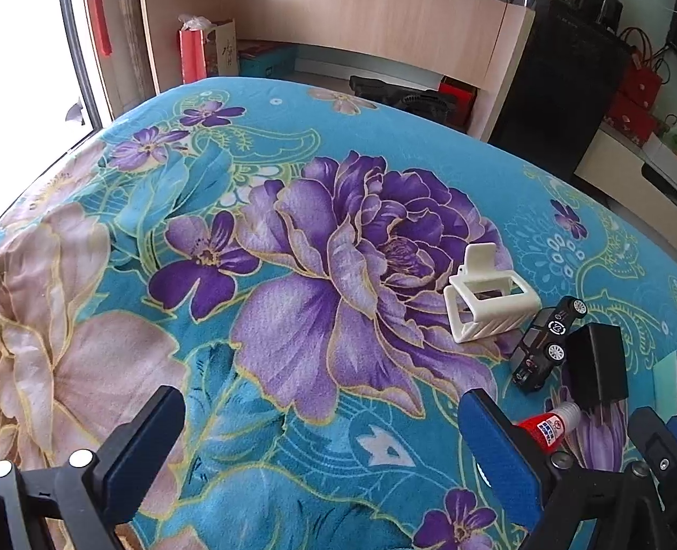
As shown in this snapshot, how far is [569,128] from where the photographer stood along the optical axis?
867 mm

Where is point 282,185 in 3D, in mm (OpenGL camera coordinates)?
(-40, 66, -230)

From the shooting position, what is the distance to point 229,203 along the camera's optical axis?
211mm

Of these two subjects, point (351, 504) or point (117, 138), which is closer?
point (351, 504)

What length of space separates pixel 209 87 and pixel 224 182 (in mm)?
211

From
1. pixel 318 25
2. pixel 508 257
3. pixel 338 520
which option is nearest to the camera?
pixel 338 520

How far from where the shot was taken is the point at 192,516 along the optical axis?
4.07 inches

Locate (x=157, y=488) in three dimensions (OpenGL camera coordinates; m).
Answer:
(-0.080, -0.095, -0.108)

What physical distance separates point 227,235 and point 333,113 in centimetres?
18.9

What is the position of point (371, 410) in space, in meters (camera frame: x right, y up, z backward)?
(0.017, -0.065, -0.148)

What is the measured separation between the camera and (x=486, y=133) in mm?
809

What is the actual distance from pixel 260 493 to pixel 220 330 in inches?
3.32

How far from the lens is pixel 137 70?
960 millimetres

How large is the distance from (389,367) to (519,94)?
1.144 meters

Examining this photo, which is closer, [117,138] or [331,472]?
[331,472]

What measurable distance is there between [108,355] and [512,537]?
0.763 ft

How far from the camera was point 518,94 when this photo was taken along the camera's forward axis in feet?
2.883

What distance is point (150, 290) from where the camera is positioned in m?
0.166

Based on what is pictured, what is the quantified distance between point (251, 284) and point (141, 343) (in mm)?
70

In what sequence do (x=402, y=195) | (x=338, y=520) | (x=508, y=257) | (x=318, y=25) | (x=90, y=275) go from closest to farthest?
(x=338, y=520) → (x=90, y=275) → (x=508, y=257) → (x=402, y=195) → (x=318, y=25)

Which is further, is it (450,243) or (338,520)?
(450,243)

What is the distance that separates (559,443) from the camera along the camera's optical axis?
0.430 feet

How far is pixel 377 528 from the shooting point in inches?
4.42
